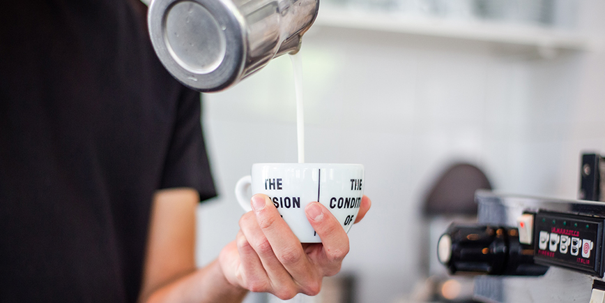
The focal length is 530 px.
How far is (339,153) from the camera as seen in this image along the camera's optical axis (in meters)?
2.09

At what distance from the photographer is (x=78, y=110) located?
2.68 ft

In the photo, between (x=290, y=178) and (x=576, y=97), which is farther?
(x=576, y=97)

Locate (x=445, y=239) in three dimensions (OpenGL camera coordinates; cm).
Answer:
(15, -9, -56)

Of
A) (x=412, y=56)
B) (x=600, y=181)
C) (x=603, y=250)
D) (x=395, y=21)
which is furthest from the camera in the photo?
(x=412, y=56)

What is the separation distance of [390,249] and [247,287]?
161 centimetres

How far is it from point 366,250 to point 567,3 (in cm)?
125

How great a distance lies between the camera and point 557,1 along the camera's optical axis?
2.12m

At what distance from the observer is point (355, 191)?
0.51m

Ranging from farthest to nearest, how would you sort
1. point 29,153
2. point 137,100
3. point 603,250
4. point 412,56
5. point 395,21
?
point 412,56 → point 395,21 → point 137,100 → point 29,153 → point 603,250

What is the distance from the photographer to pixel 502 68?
86.9 inches

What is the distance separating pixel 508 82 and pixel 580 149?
0.49m

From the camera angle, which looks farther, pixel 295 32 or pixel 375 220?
pixel 375 220

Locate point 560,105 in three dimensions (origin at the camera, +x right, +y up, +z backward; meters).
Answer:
(0.97, 0.17, -1.98)

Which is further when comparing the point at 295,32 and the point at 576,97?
the point at 576,97

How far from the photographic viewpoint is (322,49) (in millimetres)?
2083

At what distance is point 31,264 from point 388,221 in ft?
5.06

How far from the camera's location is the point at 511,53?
2.12 metres

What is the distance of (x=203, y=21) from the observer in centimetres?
39

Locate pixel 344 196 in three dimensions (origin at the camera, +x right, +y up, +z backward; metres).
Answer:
(0.04, -0.04, -0.50)

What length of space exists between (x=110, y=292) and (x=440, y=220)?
1.29 metres

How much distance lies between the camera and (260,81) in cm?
204

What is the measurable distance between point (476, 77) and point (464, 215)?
66 cm
